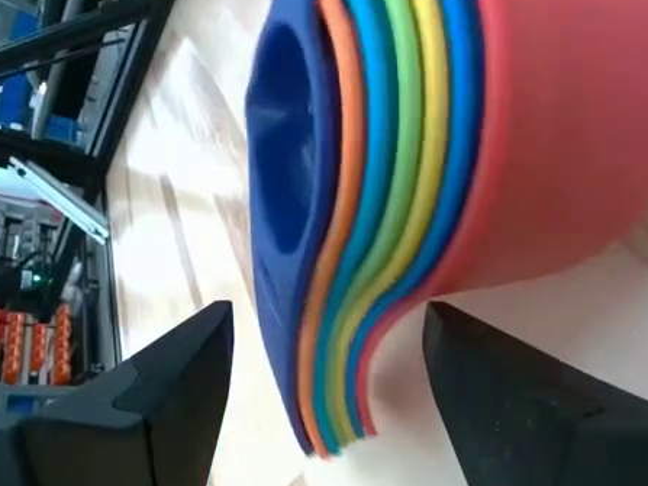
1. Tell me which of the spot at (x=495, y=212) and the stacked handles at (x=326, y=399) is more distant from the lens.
the stacked handles at (x=326, y=399)
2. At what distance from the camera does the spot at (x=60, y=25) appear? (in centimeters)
about 48.6 centimeters
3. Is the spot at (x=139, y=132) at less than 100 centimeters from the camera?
yes
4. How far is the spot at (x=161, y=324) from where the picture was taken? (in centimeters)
about 33.9 centimeters
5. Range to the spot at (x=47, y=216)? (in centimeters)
about 485.8 centimeters
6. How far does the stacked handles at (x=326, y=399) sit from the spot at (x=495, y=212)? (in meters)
about 0.059 meters
